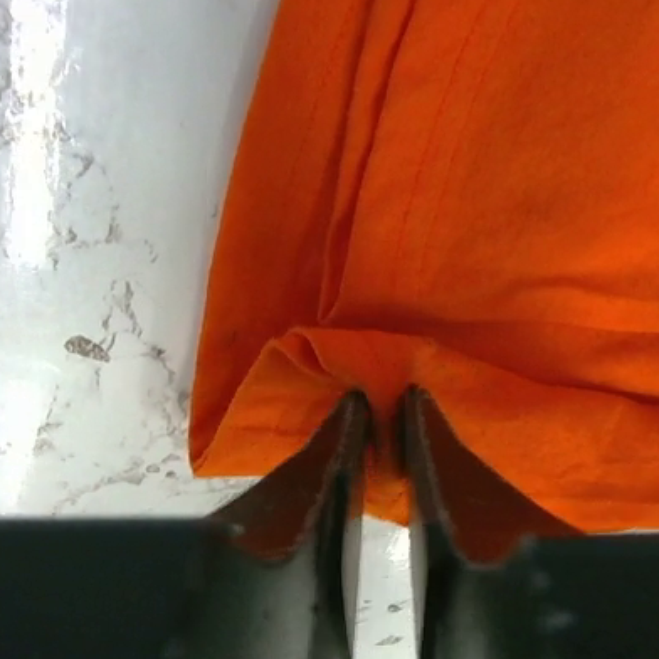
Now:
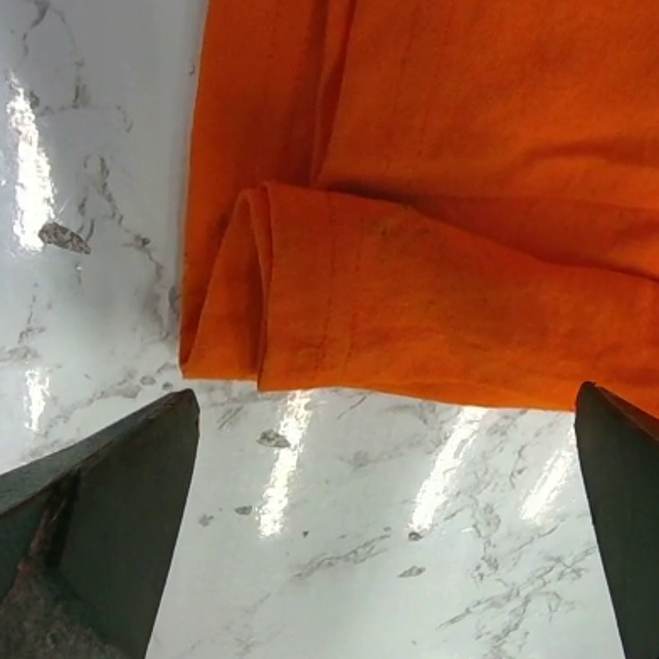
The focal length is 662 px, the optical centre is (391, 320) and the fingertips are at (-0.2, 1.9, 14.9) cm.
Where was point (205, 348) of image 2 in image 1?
[223, 452]
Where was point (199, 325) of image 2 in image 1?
[217, 431]
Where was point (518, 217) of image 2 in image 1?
[502, 338]
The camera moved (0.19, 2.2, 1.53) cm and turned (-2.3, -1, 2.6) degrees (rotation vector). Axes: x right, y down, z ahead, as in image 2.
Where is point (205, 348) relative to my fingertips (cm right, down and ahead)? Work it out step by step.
In image 1: (223, 452)
Lens distortion: small
With the camera's turn undone = (223, 452) rotated by (2.3, 1, -2.6) degrees = (242, 431)
Parallax in y = 431 − 348 = 83 px
Pixels from centre = 431 − 320 = 111 px
Depth = (focal length × move down − pixels from centre × move ahead) / parallax = (662 × 2.2 − 111 × 1.53) / 83 = (1456.4 − 169.83) / 83 = 1286.57 / 83 = 15.5 cm
Right of the camera = (x − centre x) × depth / focal length = (205 − 391) × 15.5 / 662 = -4.4 cm
Down from the camera = (y − centre y) × depth / focal length = (348 − 320) × 15.5 / 662 = 0.7 cm
From the fingertips = (right, down, depth) − fingertips = (-4.4, 0.7, 15.5) − (-0.2, 1.9, 14.9) = (-4.2, -1.2, 0.6) cm
Between the fingers? maybe
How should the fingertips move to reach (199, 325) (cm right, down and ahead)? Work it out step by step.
In image 1: (217, 431)
Lens distortion: small
With the camera's turn undone = (217, 431) rotated by (2.3, 1, -2.6) degrees = (235, 411)
Parallax in y = 411 − 325 = 86 px
Pixels from centre = 411 − 320 = 91 px
Depth = (focal length × move down − pixels from centre × move ahead) / parallax = (662 × 2.2 − 91 × 1.53) / 86 = (1456.4 − 139.23) / 86 = 1317.17 / 86 = 15.3 cm
Right of the camera = (x − centre x) × depth / focal length = (199 − 391) × 15.3 / 662 = -4.4 cm
Down from the camera = (y − centre y) × depth / focal length = (325 − 320) × 15.3 / 662 = 0.1 cm
From the fingertips = (right, down, depth) − fingertips = (-4.4, 0.1, 15.3) − (-0.2, 1.9, 14.9) = (-4.2, -1.8, 0.4) cm
Between the fingers? no
